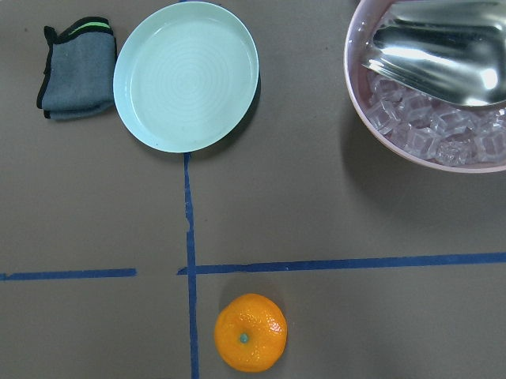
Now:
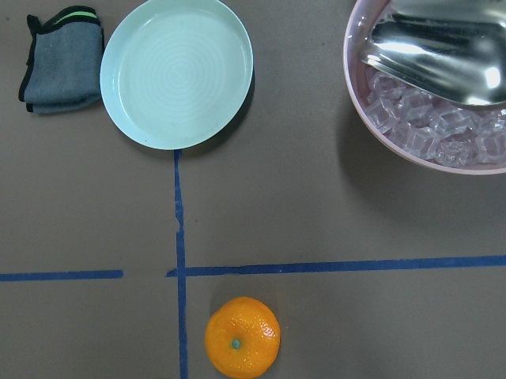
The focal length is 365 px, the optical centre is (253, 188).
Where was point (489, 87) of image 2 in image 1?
[486, 88]
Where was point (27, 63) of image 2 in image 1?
[44, 72]
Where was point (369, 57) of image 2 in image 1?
[371, 61]
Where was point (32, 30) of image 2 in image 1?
[49, 40]
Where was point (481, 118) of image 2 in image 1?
[480, 118]
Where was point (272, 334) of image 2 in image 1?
[279, 329]
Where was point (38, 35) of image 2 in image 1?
[54, 45]
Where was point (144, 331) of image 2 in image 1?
[156, 327]
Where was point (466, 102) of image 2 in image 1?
[465, 103]
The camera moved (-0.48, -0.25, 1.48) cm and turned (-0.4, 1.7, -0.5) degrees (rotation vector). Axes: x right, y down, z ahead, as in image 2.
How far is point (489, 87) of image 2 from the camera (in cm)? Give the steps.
Same point in image 1: (486, 88)
Lens distortion: small
Without the rotation = (486, 88) rotated by (0.4, -1.7, 0.5) degrees = (472, 89)
Disparity in x = 472 - 489 = -17 px
Pixels from centre = 472 - 253 = 219 px
Depth = (focal length * move right - pixels from centre * move ahead) / disparity = (365 * (-0.48) - 219 * 1.48) / (-17) = (-175.2 - 324.12) / (-17) = -499.32 / (-17) = 29.4 cm
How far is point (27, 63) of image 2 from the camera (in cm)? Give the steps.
Same point in image 1: (44, 72)
Lens distortion: small
Without the rotation = (44, 72) rotated by (0.4, -1.7, 0.5) degrees = (30, 65)
Disparity in x = 30 - 27 = 3 px, too small to triangulate
Estimated depth: about 46.8 cm
